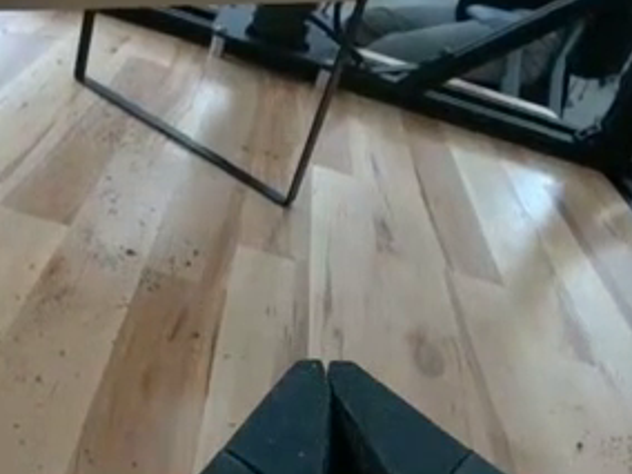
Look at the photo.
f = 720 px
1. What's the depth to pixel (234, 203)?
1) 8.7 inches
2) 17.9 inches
2) 17.9 inches
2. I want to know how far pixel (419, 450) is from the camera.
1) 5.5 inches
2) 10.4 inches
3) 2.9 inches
3) 2.9 inches
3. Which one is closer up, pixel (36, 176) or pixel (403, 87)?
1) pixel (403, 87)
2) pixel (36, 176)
2) pixel (36, 176)
